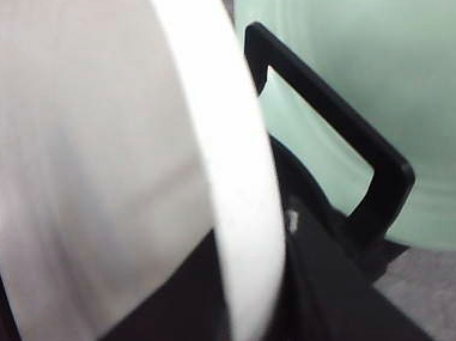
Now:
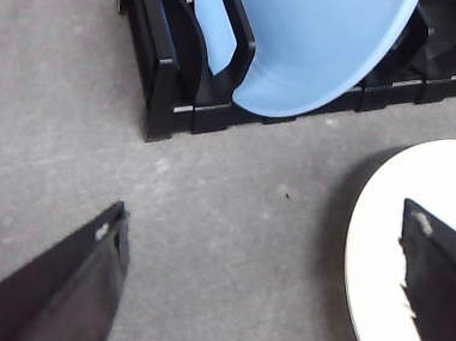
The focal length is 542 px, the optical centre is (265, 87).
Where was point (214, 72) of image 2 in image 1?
out of view
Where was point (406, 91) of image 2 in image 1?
out of view
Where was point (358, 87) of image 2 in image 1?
out of view
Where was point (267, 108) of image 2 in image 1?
out of view
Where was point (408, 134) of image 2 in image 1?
out of view
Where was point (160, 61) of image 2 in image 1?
out of view
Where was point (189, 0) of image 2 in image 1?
out of view
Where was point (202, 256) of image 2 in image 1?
out of view
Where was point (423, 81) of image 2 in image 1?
out of view
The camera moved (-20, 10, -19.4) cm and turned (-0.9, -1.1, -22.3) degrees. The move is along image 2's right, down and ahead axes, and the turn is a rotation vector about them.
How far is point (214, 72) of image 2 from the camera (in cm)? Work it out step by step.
In image 1: out of view, so can't triangulate
Depth by eye ≈ 35.9 cm
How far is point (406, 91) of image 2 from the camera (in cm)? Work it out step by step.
In image 1: out of view, so can't triangulate
Depth by eye ≈ 40.3 cm
